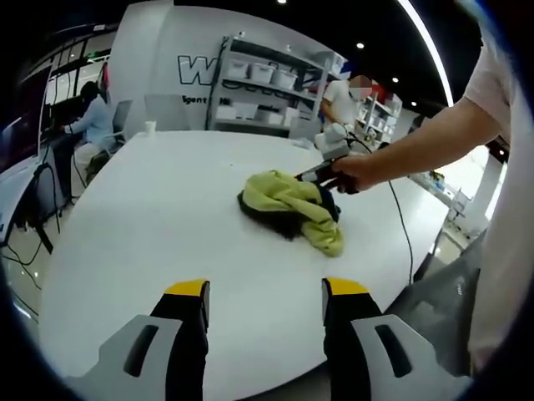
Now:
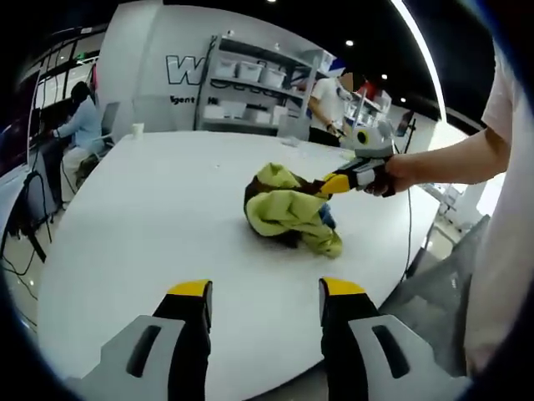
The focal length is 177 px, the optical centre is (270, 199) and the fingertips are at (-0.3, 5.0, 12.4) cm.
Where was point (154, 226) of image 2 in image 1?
[162, 223]
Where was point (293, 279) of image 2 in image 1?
[295, 278]
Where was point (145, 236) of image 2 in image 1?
[152, 232]
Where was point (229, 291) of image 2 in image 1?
[230, 289]
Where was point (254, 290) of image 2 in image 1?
[256, 287]
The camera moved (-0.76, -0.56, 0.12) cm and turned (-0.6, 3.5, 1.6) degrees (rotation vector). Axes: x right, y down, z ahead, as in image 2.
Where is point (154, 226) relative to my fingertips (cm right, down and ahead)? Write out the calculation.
Match in image 1: (162, 223)
Lens distortion: too large to triangulate
Depth ≈ 28.2 cm
Right of the camera ≈ -22.0 cm
Down from the camera ≈ 5.1 cm
Offset = (right, down, depth) - fingertips = (-22.0, 5.1, 28.2) - (-0.3, 5.0, 12.4) = (-21.7, 0.1, 15.8) cm
If I closed now, would that point be between the fingertips? no
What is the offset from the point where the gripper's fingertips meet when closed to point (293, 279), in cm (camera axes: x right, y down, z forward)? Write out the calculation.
Match in image 1: (295, 278)
Lens distortion: small
Without the rotation = (295, 278) rotated by (0.6, -3.5, -1.6) degrees = (286, 275)
Parallax in x = 286 - 293 = -7 px, too small to triangulate
Depth ≈ 26.4 cm
Right of the camera ≈ 3.7 cm
Down from the camera ≈ 12.8 cm
Offset = (right, down, depth) - fingertips = (3.7, 12.8, 26.4) - (-0.3, 5.0, 12.4) = (4.0, 7.8, 14.0) cm
If I closed now, would that point be between the fingertips? no
